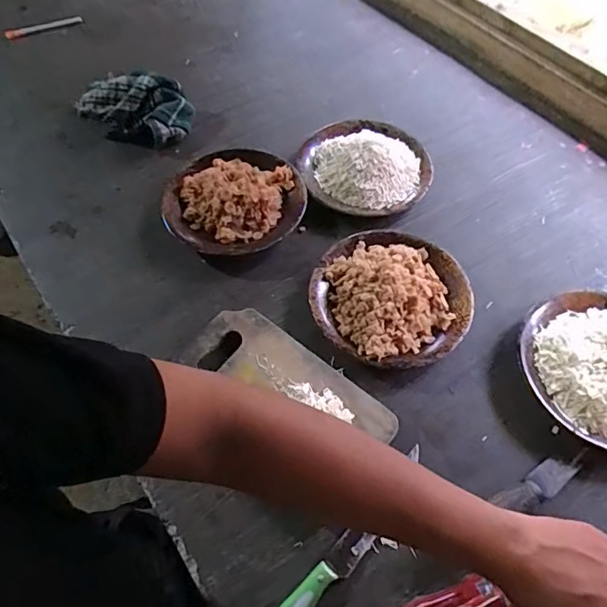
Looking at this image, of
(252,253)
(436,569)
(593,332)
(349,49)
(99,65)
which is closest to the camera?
(436,569)

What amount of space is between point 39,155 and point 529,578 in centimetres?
84.6

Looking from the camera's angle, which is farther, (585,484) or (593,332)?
(593,332)

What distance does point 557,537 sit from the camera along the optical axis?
1.219 ft

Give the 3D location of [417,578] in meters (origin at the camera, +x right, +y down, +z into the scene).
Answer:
(0.104, 0.250, 0.441)

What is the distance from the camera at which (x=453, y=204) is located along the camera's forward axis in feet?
2.18

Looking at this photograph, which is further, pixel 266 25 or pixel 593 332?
pixel 266 25

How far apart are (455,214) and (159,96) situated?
18.41 inches

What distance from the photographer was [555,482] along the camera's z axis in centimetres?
48.1

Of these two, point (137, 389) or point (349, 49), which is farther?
point (349, 49)

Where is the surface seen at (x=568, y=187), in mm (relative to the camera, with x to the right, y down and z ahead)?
(374, -164, 684)

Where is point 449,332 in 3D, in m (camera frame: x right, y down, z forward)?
(0.166, 0.033, 0.549)

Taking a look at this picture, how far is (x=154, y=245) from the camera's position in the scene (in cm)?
63.9

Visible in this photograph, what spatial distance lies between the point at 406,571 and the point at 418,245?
362 millimetres

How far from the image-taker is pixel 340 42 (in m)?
0.88

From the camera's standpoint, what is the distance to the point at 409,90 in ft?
2.61

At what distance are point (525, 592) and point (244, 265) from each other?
1.446ft

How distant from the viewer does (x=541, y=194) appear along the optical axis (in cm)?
68.1

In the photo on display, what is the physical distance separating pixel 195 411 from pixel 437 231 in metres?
0.44

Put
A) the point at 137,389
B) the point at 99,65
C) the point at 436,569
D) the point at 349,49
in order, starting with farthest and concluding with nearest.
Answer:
the point at 99,65
the point at 349,49
the point at 436,569
the point at 137,389

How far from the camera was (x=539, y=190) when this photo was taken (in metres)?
0.68

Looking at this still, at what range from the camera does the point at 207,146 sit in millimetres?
730

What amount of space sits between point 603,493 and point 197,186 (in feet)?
1.94
